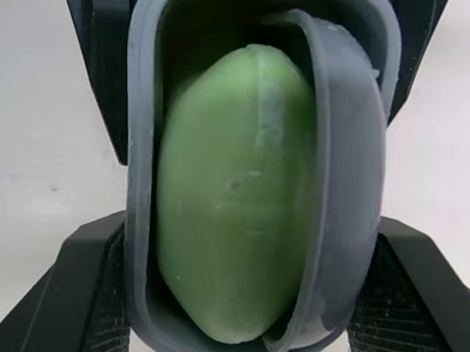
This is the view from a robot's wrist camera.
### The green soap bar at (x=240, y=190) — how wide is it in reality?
Around 22 mm

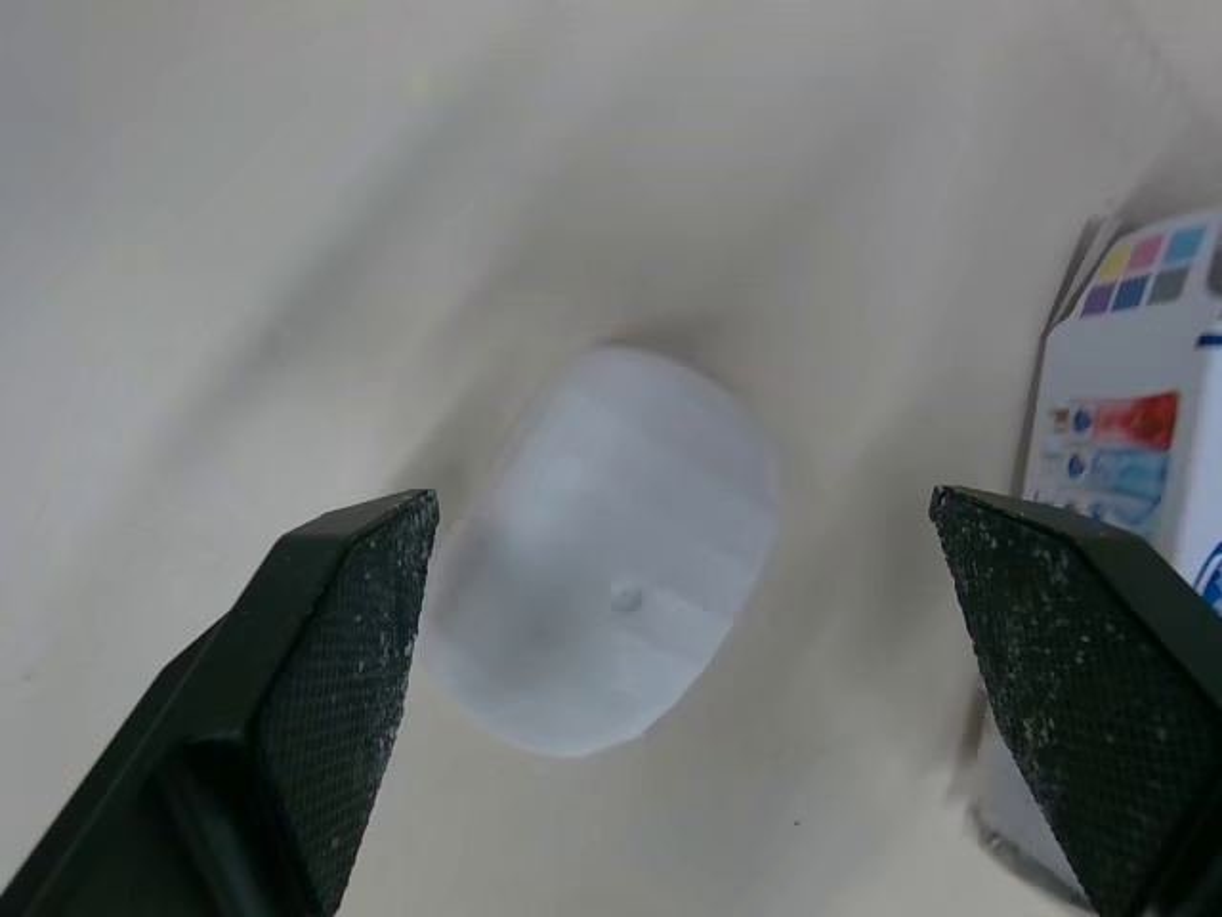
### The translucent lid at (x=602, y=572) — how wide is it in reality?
Around 39 mm

